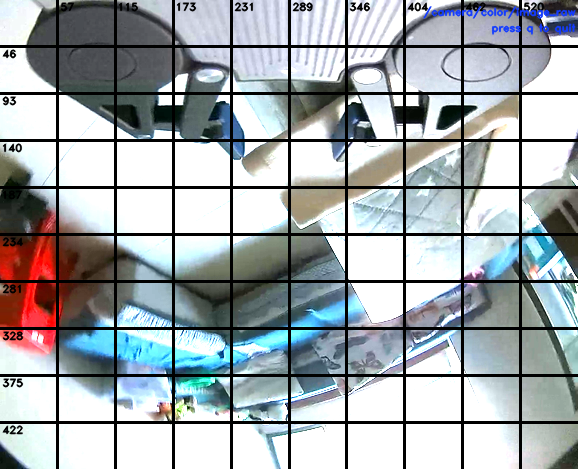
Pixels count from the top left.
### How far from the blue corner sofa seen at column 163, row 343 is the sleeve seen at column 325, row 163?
roughly 130.0 cm

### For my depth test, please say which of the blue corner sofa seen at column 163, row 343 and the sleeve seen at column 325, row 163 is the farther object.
the blue corner sofa

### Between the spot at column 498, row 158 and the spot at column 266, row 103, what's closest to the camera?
the spot at column 266, row 103

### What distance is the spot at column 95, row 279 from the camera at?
roughly 101.2 cm

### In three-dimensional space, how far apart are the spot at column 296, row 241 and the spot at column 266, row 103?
roughly 126.1 cm

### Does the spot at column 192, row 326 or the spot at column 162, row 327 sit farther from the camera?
the spot at column 192, row 326

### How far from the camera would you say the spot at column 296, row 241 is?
roughly 140.3 cm

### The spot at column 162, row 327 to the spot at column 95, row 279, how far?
roughly 40.9 cm

